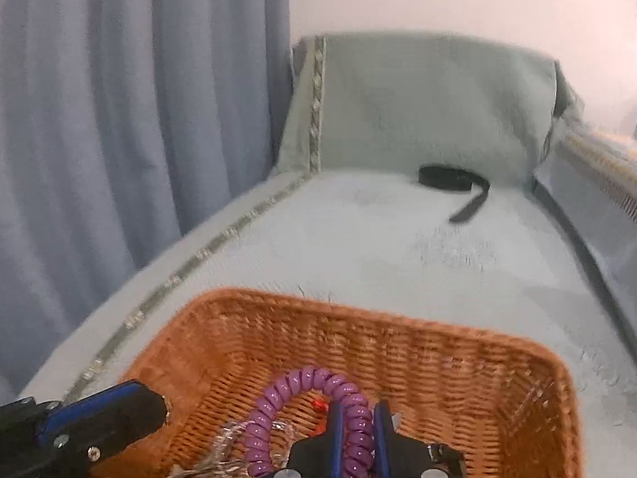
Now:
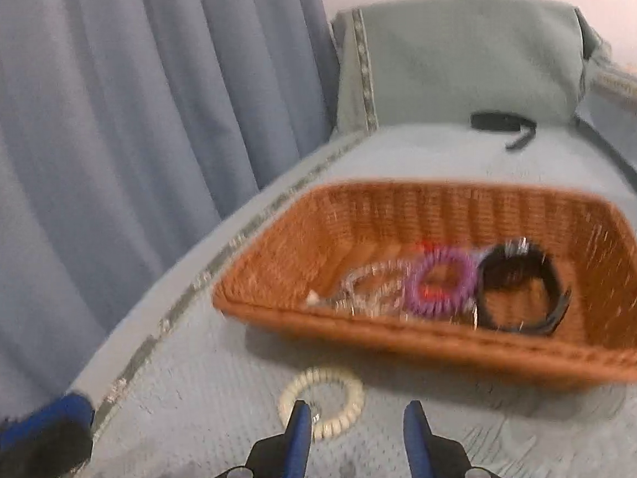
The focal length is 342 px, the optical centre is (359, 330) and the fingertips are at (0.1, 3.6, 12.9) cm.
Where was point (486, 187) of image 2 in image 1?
[404, 324]
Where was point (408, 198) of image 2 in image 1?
[308, 323]
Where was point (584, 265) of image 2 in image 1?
[510, 430]
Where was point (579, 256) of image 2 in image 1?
[506, 419]
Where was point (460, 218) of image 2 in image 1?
[367, 360]
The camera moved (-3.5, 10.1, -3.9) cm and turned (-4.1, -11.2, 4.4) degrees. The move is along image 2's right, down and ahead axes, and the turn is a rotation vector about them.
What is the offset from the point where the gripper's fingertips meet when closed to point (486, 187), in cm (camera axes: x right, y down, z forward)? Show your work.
In image 1: (404, 324)
Lens distortion: too large to triangulate
Depth by eye ~ 26.6 cm
Right of the camera ~ 11.1 cm
Down from the camera ~ -12.5 cm
Offset = (right, down, depth) - fingertips = (11.1, -12.5, 26.6) - (0.1, 3.6, 12.9) = (11.0, -16.1, 13.7) cm
Is that point where the fingertips would close? no
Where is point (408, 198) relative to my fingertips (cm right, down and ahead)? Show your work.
In image 1: (308, 323)
Lens distortion: too large to triangulate
Depth by eye ~ 30.0 cm
Right of the camera ~ 4.6 cm
Down from the camera ~ -12.4 cm
Offset = (right, down, depth) - fingertips = (4.6, -12.4, 30.0) - (0.1, 3.6, 12.9) = (4.5, -16.0, 17.1) cm
Is that point where the fingertips would close? no
